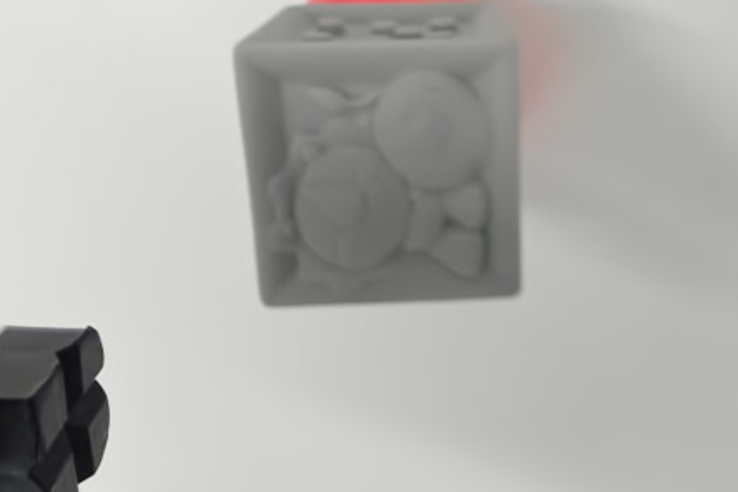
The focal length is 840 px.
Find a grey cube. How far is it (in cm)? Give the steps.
Pixel: (378, 105)
Edge pixels: (247, 156), (517, 145)
Size in the image = sqrt((517 - 247)**2 + (156 - 145)**2) = 270 px
True size ~ 5.3 cm
Depth = focal length * true size / size in the image = 840 * 5.3 / 270 = 16.5 cm
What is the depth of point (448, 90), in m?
0.163
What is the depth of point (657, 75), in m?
0.269
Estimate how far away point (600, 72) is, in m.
0.269
